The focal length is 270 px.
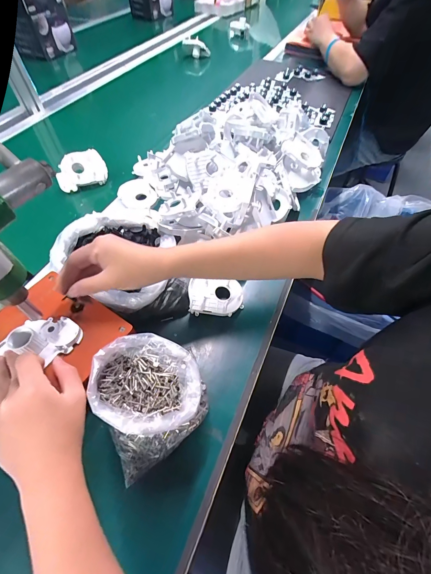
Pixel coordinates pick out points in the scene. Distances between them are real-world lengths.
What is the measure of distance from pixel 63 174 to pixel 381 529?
670 mm

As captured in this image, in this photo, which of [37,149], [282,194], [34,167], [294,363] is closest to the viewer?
[34,167]

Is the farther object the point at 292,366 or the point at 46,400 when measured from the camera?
the point at 292,366

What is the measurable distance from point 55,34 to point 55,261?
1.06m

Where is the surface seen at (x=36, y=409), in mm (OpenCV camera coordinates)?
(-155, 106, 235)

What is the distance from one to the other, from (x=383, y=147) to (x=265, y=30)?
3.534 ft

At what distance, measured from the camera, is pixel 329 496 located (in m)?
0.18

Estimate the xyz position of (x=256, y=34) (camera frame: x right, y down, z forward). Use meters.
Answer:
(0.233, -1.438, 1.545)

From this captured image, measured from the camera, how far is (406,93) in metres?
0.80

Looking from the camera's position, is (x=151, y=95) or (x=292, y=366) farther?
(x=151, y=95)

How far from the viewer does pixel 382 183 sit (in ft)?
4.78

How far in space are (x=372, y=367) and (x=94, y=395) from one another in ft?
0.83

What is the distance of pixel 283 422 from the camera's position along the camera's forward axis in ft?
1.16

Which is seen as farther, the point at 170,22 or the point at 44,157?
the point at 170,22

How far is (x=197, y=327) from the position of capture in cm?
40.1

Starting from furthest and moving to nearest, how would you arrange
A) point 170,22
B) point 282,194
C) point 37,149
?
1. point 170,22
2. point 37,149
3. point 282,194

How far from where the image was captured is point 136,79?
100.7cm

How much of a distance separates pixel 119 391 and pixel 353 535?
0.23 meters

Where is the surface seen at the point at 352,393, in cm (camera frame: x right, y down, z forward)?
(11.1, 8.7, 22.1)

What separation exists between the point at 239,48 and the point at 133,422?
1.62 m

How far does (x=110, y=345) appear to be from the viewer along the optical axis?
298 millimetres

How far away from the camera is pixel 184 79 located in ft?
3.39

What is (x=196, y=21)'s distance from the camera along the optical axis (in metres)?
1.22
